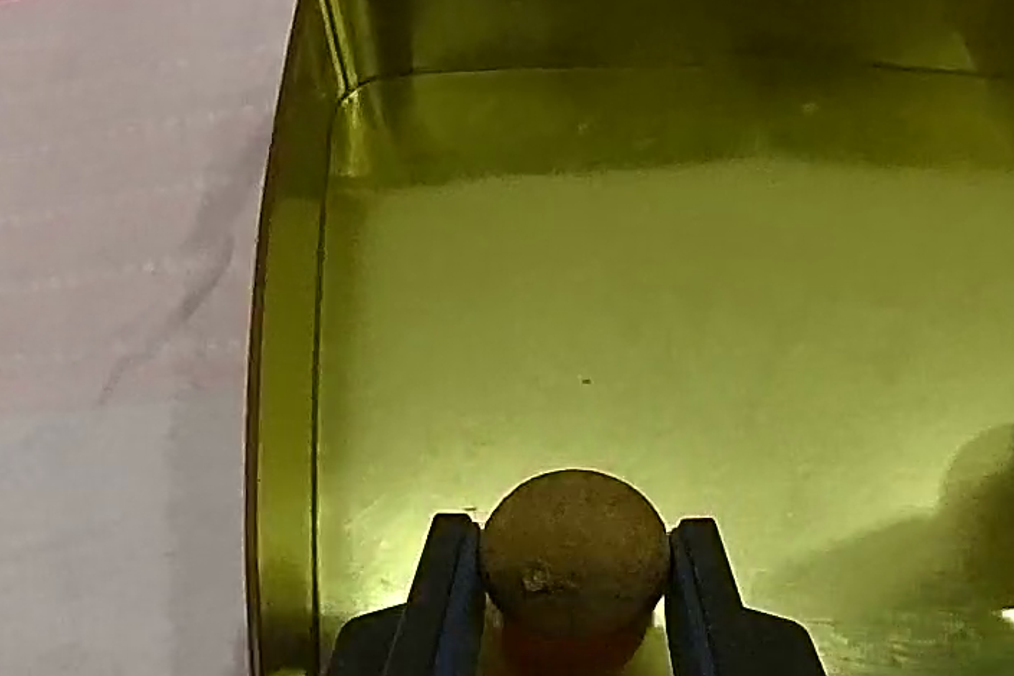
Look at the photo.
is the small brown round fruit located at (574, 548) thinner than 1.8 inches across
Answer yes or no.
Yes
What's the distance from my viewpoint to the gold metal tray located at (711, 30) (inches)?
Around 8.1 inches.
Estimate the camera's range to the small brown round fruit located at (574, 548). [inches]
It's roughly 4.4 inches from the lens.
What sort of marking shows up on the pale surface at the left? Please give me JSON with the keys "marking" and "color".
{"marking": "irregular diagonal streak", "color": "grey"}
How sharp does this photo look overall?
Slightly soft and grainy
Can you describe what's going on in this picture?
A gripper with two dark jaws has a rounded brown object between them, over a shiny yellow-green container with raised sides. The container looks otherwise mostly empty, and a pale surface with faint grey streaks is visible to its left.
